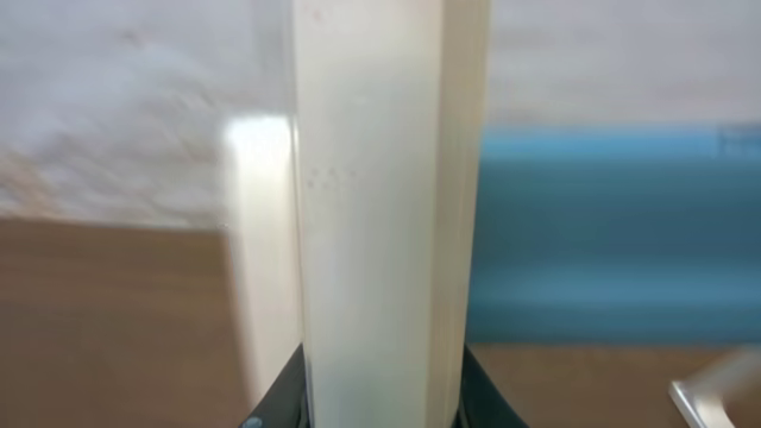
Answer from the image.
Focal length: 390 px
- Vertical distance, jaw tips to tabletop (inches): 9.3
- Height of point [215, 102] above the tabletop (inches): 7.2
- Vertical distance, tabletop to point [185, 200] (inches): 2.0
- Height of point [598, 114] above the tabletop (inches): 6.7
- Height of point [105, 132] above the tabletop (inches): 5.7
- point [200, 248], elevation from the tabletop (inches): 0.0
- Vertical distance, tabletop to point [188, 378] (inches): 0.0
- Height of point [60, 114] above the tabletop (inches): 6.6
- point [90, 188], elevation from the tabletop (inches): 2.5
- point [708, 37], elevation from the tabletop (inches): 9.4
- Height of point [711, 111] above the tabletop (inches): 6.8
